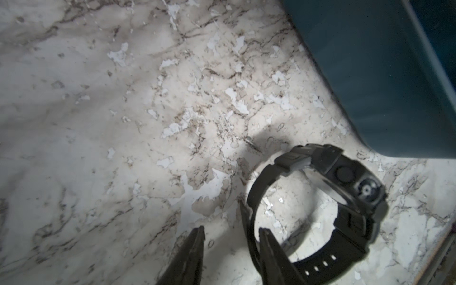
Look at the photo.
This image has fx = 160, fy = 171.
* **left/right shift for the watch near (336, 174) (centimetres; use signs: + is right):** 5.8
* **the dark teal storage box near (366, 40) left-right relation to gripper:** right
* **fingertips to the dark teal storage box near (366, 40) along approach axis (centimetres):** 5.4
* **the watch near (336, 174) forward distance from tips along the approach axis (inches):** 0.3
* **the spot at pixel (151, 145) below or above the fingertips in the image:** above
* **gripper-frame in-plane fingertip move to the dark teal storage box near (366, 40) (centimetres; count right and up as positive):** [8.5, 9.8]
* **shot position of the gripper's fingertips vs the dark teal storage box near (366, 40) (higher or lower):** lower
